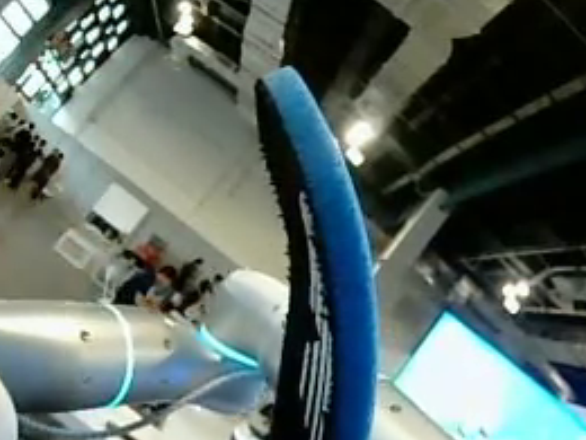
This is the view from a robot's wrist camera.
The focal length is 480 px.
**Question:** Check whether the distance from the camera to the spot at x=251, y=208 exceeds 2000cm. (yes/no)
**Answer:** No.

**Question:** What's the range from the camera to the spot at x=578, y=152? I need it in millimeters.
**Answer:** 4869mm.

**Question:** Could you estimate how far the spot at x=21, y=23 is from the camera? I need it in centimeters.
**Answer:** 752.6cm.

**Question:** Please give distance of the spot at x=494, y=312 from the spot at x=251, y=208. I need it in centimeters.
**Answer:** 482.8cm.

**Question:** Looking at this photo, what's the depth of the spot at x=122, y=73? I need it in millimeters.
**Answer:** 8985mm.

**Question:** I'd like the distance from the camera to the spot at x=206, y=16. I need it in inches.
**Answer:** 332.8in.

